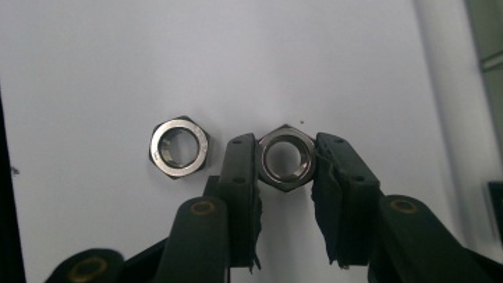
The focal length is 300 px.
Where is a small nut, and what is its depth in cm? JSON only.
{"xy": [179, 124], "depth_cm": 10.9}
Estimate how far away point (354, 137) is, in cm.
12.2
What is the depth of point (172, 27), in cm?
12.3
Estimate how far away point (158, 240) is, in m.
0.117
